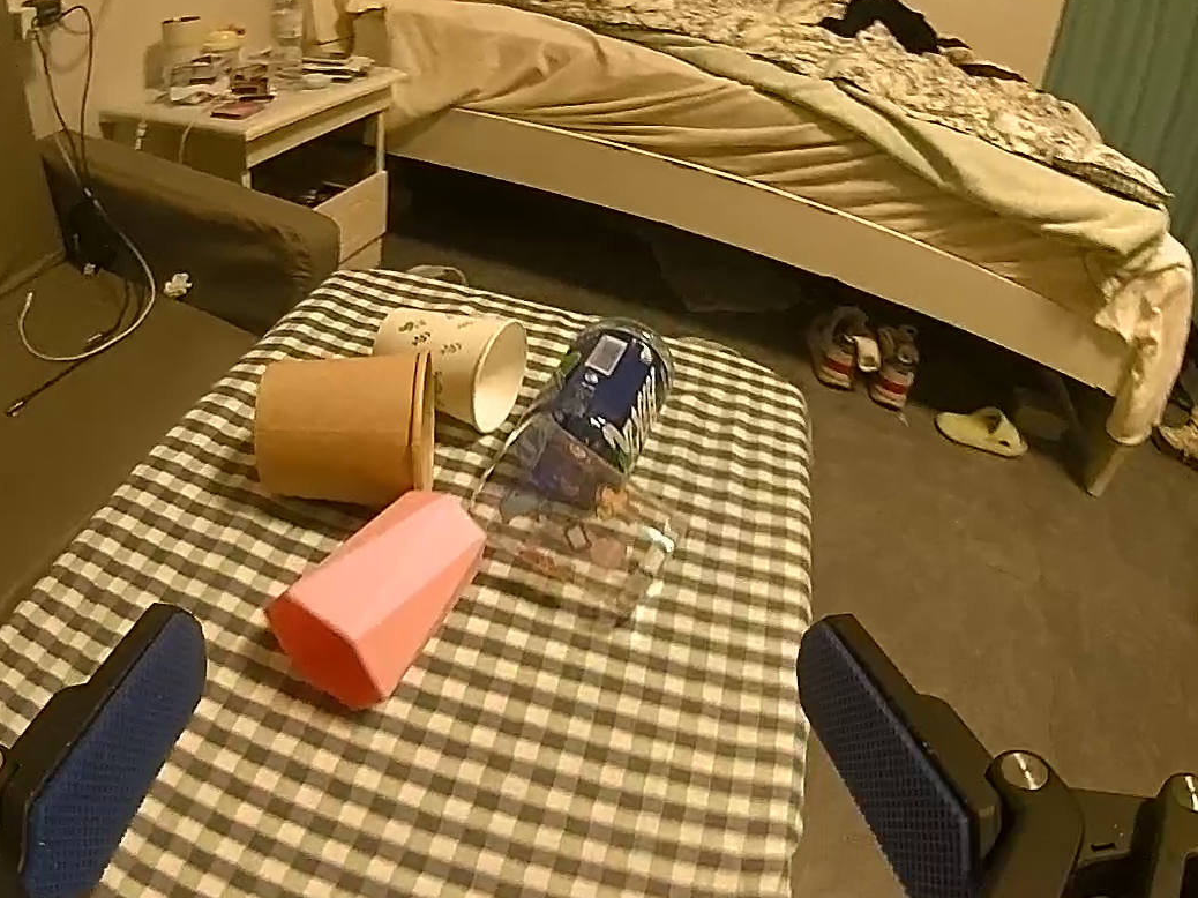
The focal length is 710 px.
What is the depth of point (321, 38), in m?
1.41
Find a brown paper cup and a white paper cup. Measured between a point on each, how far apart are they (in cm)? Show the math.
Brown paper cup: at (342, 427), depth ≈ 34.7 cm
White paper cup: at (477, 354), depth ≈ 41.4 cm
Gap across the image ≈ 7.6 cm
Depth gap = 41.4 - 34.7 = 6.7 cm
Total distance = √(gap across the image² + depth gap²) = √(7.6² + 6.7²) = 10.1 cm
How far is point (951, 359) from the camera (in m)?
1.49
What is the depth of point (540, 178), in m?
1.45
